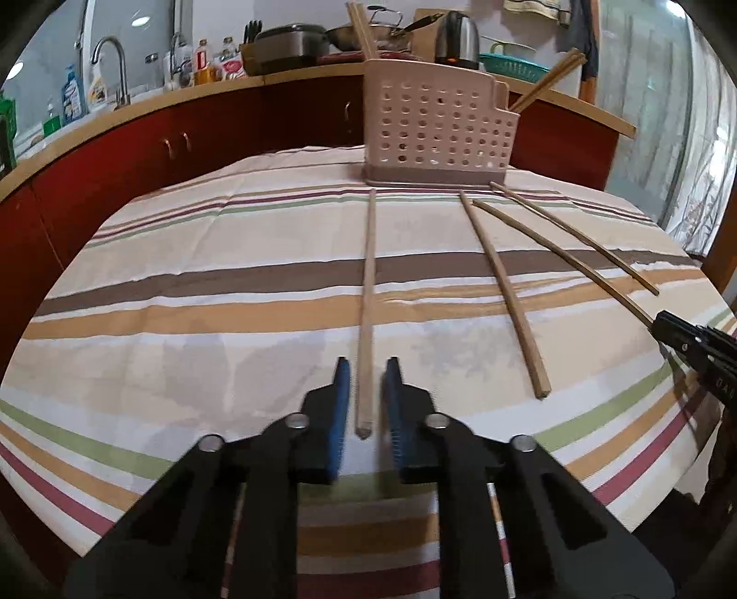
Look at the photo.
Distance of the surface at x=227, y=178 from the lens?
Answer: about 13.9 inches
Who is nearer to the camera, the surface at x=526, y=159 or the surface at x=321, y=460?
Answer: the surface at x=321, y=460
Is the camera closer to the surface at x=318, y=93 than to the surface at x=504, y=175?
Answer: no
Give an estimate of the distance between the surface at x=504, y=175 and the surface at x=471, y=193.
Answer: about 2.7 inches
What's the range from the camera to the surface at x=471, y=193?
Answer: about 12.0 inches
